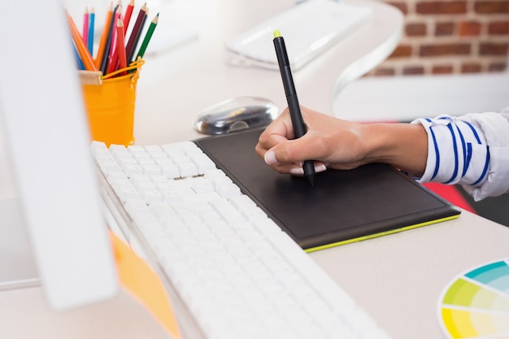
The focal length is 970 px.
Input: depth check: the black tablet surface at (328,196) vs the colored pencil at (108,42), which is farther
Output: the colored pencil
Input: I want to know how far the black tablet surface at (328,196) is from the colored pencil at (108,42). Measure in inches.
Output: roughly 13.3 inches
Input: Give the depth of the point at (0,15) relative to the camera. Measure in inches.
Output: roughly 25.5 inches
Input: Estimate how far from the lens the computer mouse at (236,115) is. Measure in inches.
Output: roughly 43.7 inches
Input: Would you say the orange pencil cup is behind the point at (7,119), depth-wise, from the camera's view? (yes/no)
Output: yes
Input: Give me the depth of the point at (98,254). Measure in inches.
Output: roughly 26.0 inches
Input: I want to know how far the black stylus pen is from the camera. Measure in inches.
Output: roughly 38.4 inches
